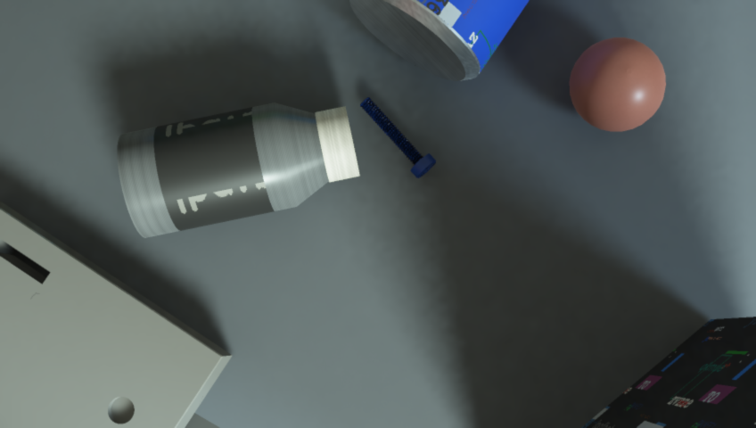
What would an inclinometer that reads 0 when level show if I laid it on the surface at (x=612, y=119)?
64 deg

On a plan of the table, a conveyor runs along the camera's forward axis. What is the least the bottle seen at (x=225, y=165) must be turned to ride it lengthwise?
83 deg

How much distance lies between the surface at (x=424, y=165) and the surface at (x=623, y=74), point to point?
4 in

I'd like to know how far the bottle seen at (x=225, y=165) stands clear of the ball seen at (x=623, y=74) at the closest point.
4 in

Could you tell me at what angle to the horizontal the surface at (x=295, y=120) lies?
41 deg

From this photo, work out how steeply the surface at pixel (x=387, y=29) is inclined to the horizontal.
90 deg

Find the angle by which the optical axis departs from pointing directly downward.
8 deg

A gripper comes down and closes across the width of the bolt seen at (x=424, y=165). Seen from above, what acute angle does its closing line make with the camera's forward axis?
48 deg

